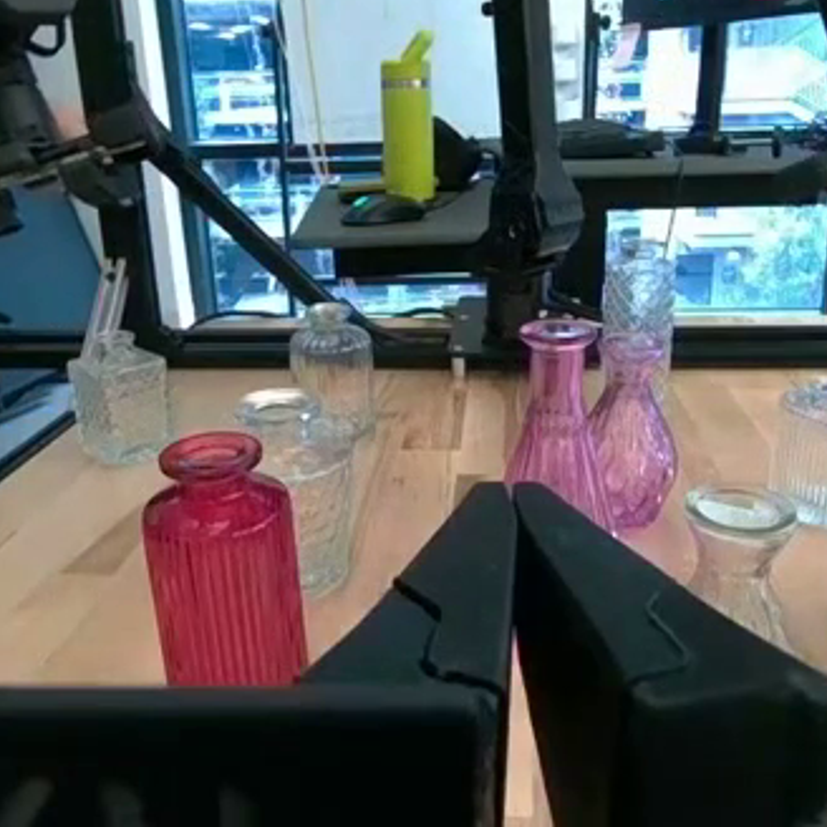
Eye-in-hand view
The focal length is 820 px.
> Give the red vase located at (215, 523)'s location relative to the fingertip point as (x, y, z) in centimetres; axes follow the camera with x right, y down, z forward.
(-8.5, 3.1, 16.4)
